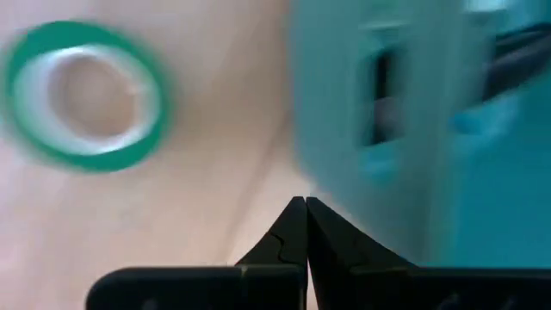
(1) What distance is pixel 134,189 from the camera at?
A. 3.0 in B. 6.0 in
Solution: B
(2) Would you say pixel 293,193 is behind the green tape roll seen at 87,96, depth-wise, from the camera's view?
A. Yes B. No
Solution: A
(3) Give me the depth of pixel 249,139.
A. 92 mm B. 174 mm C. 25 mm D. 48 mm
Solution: B
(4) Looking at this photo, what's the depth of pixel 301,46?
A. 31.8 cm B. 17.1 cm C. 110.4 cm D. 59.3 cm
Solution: B
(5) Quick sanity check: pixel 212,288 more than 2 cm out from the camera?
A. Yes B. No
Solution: A
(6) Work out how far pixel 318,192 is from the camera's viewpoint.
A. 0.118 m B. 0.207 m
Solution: B
